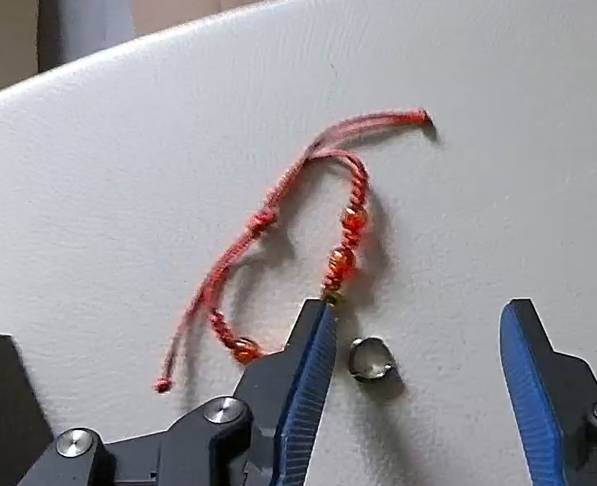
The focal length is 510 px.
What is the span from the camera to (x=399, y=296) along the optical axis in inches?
5.53

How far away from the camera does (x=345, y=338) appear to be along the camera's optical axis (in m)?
0.140

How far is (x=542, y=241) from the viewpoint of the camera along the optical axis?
5.47 inches

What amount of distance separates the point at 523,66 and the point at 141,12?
0.670 metres

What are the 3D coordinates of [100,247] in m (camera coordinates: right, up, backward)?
(-0.061, -0.003, -0.150)

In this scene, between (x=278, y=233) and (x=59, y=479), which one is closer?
(x=59, y=479)

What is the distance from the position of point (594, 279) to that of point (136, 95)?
0.155 meters

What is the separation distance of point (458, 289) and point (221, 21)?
0.115 metres

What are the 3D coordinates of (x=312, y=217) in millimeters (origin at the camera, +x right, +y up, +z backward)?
(4, 7, -146)

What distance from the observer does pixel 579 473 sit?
63 mm

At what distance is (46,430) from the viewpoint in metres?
0.139

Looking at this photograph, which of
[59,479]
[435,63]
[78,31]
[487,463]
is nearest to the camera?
[59,479]

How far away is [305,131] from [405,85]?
3.4 centimetres

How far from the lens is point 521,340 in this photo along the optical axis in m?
0.094

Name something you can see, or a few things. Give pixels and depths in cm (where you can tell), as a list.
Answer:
- small silver ring (370,359)
- white table (578,142): 14.2 cm

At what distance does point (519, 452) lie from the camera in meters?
0.130

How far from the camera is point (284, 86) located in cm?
15.4

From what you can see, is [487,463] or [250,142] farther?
[250,142]
